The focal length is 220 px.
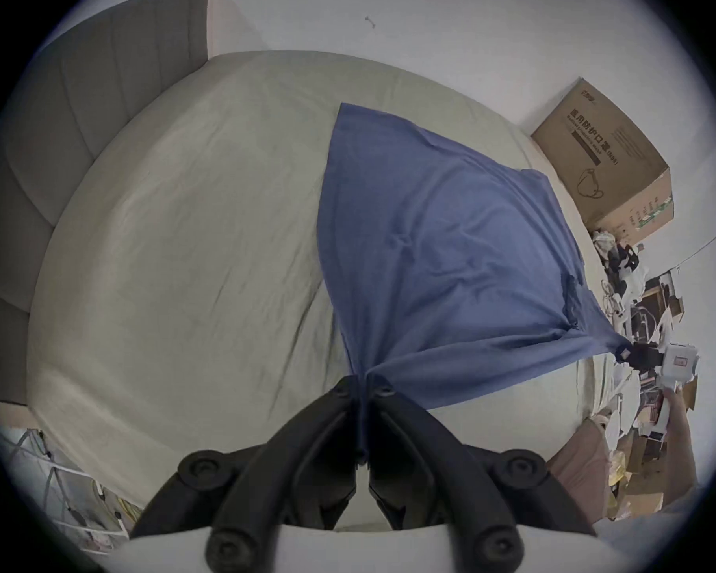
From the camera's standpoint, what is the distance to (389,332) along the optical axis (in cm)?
21.4

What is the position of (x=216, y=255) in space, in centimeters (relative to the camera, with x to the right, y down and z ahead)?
(-14.3, -3.1, 19.6)

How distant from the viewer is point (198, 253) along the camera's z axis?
0.630 feet

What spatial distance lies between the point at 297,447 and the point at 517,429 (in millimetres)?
329

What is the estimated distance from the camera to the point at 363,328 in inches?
8.20

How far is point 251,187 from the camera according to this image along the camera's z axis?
0.231m

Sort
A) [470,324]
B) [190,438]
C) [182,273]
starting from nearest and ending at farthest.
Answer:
[190,438] < [182,273] < [470,324]

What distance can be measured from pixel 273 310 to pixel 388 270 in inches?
4.82

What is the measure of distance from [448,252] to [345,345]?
0.171 metres

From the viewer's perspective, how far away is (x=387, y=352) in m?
0.207

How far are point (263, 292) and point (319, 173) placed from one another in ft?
0.549

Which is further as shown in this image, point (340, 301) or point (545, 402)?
point (545, 402)

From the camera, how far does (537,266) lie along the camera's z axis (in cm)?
31.7

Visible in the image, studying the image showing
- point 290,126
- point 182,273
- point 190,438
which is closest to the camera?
point 190,438

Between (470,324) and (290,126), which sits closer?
(470,324)

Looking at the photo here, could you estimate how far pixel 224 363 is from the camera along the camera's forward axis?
168 mm

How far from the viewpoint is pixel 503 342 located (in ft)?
0.775

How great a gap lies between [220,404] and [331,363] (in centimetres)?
10.9

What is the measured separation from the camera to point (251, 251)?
0.678 ft

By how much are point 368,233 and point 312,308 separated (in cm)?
10.5

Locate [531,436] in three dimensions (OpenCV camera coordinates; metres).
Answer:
(0.261, 0.228, 0.220)

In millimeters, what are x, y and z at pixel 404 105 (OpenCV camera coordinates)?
(108, -429, 409)

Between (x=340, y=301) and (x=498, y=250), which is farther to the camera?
(x=498, y=250)
